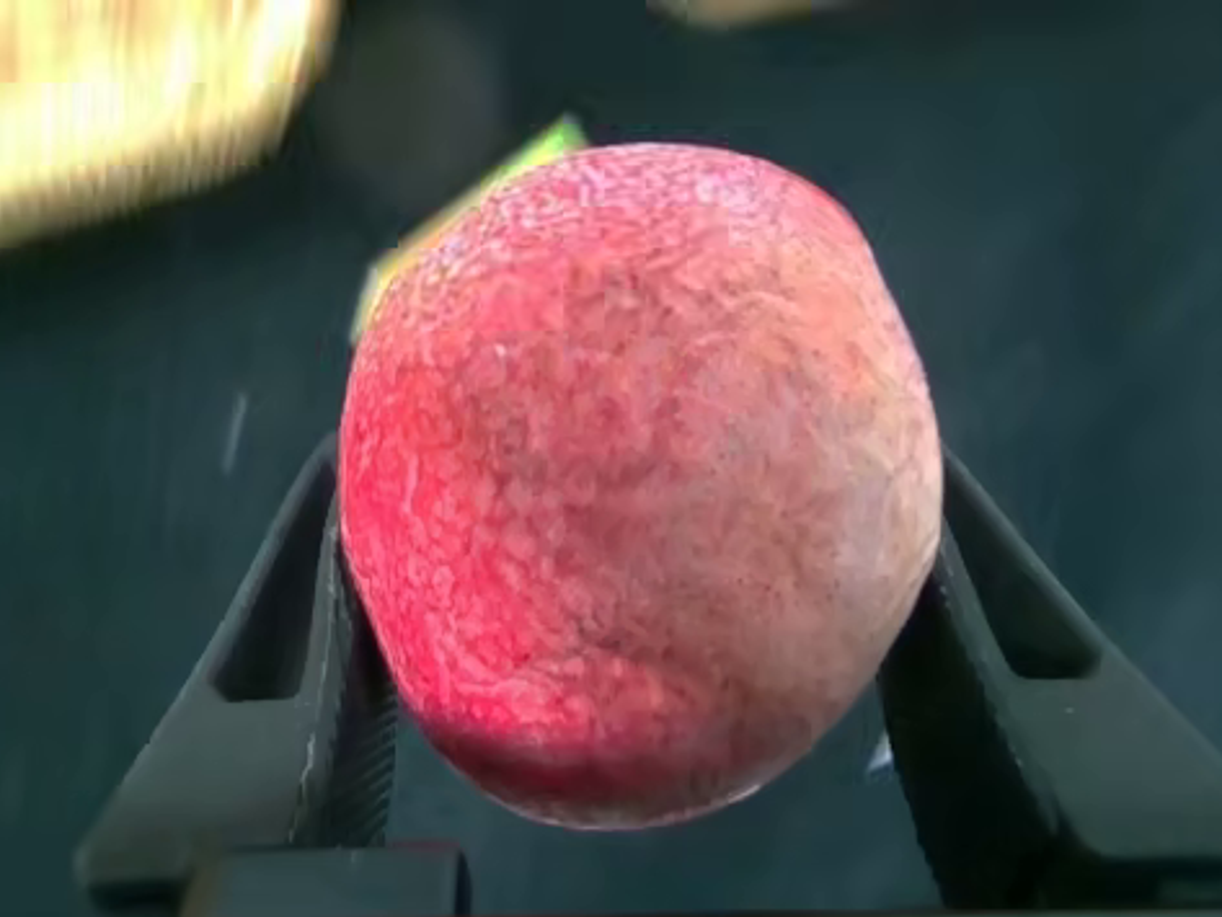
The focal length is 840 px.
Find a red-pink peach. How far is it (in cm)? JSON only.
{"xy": [642, 492], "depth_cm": 6.4}
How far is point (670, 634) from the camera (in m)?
0.064
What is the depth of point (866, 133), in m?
0.256
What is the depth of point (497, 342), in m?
0.068
